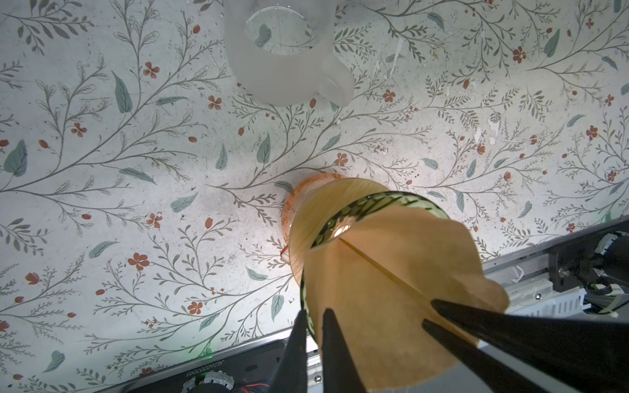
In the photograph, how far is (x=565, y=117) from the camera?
0.30 meters

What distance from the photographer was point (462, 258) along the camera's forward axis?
4.56 inches

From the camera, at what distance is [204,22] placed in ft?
0.71

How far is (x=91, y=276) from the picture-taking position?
0.767 ft

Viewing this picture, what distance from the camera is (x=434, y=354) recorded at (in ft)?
0.37

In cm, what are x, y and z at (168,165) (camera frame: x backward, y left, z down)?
(-23.0, 15.3, -3.0)

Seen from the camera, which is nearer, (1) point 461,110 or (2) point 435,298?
(2) point 435,298

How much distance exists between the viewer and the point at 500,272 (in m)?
0.32

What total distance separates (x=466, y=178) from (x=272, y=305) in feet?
0.96

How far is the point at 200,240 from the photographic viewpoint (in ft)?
0.81

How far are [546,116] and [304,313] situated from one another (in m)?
0.41

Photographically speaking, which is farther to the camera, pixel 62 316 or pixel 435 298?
pixel 62 316

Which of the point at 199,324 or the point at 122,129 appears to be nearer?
the point at 122,129

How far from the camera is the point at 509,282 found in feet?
1.08

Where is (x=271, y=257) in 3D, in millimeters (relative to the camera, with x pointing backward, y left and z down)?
(-264, 52, 67)

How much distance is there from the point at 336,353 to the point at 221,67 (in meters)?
0.25

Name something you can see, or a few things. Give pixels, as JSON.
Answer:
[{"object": "brown paper coffee filter", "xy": [390, 271]}, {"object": "green-tinted glass dripper", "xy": [374, 200]}, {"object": "wooden collar", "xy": [316, 211]}, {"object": "frosted mug", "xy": [282, 51]}]

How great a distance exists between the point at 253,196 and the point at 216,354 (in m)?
0.19
